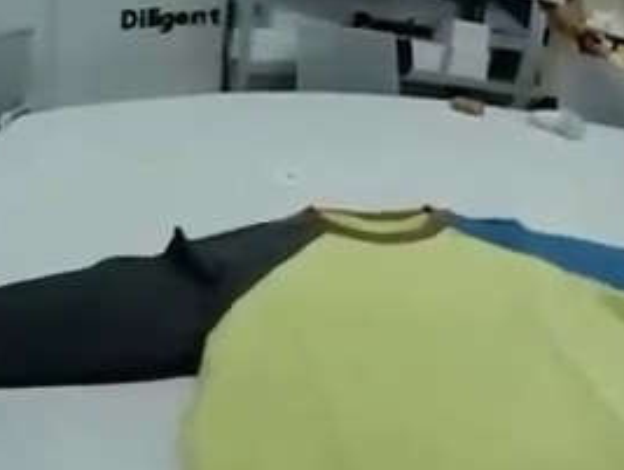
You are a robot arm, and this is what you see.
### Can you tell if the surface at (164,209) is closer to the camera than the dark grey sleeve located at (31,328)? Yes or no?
No

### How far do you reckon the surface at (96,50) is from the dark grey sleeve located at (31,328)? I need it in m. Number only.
2.47

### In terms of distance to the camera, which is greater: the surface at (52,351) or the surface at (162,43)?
surface at (162,43)

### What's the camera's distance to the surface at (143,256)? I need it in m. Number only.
0.37

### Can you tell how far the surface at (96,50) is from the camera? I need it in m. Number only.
2.31

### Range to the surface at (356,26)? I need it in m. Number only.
2.69

